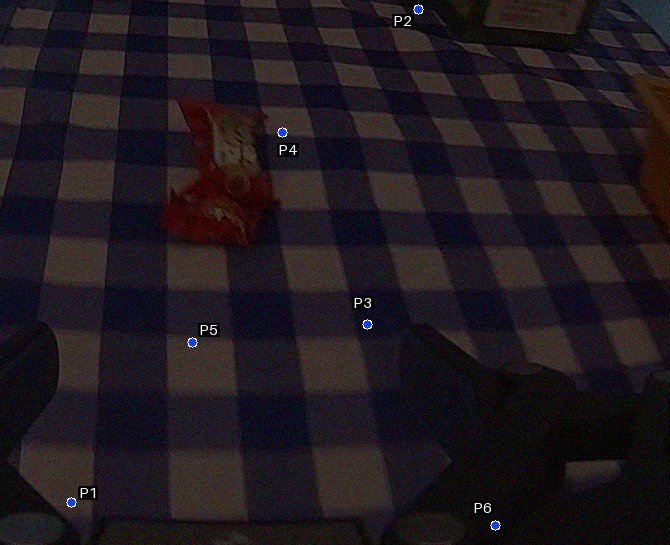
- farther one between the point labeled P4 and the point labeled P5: point labeled P4
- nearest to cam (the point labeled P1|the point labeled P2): point labeled P1
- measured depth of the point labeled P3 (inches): 12.4
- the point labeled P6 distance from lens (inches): 2.7
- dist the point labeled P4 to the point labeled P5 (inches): 6.1
